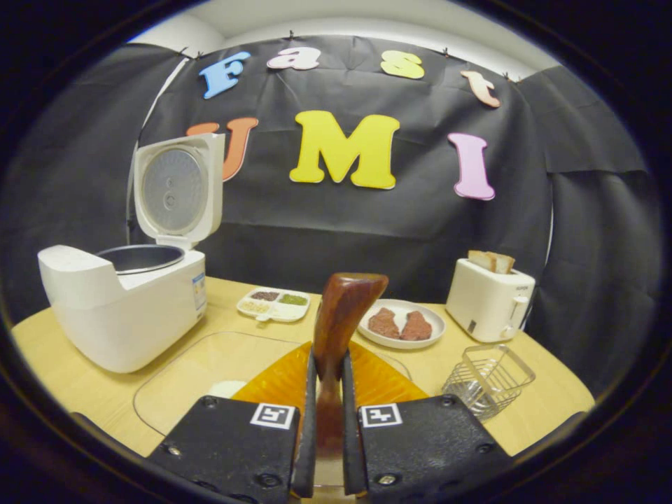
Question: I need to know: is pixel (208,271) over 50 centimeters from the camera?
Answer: yep

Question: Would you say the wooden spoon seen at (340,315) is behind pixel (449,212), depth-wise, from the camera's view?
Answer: nope

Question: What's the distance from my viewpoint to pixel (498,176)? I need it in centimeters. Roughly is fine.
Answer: 64 centimeters

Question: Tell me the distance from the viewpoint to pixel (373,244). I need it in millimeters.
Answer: 709 millimeters

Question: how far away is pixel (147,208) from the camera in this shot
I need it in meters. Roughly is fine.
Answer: 0.35 meters

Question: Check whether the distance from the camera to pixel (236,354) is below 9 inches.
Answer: nope

